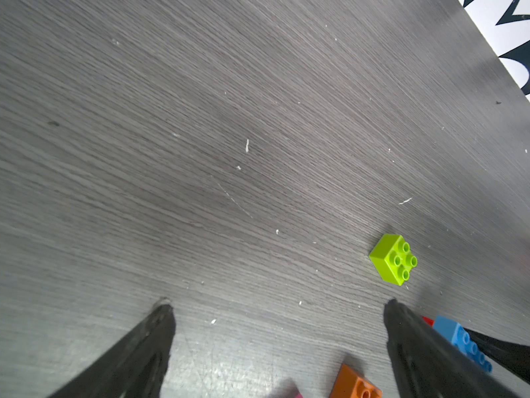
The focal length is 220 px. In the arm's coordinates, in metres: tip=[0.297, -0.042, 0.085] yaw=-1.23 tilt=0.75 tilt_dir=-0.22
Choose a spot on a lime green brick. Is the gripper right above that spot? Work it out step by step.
Lime green brick: at (394, 260)
Spot straight below the gripper: (232, 282)
Offset right in the image ≈ 0.138 m
Offset up in the image ≈ 0.009 m
Image right, in the arm's axes = (cos(yaw), sin(yaw)) = (cos(-1.23), sin(-1.23)) = (0.334, -0.942)
Image up, in the arm's axes = (-sin(yaw), cos(yaw)) = (0.942, 0.334)
Move = offset right × image right + offset up × image up = 0.138 × (0.334, -0.942) + 0.009 × (0.942, 0.334) = (0.055, -0.127) m
Target = tip + move = (0.297, -0.042) + (0.055, -0.127) = (0.352, -0.169) m
Length of the move = √(0.055² + (-0.127)²) = 0.138 m
Lined up (within 0.02 m)? 0.138 ≥ 0.02, so no
